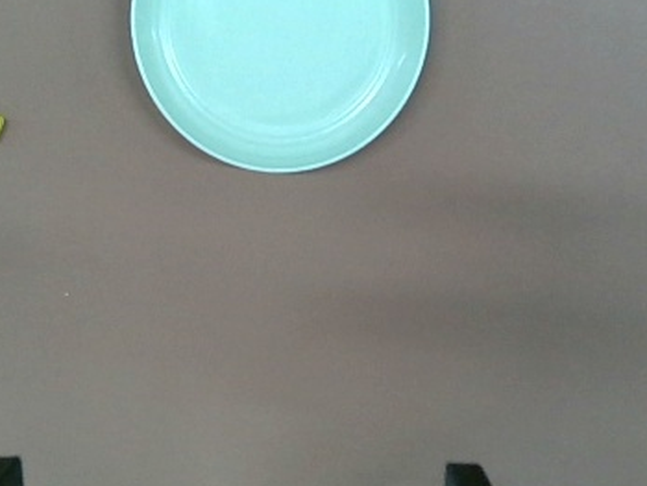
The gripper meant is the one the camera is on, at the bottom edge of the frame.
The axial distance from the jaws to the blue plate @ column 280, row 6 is 349 millimetres.
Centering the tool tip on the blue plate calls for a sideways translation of 9 millimetres to the right.
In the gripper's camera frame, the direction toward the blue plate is up.
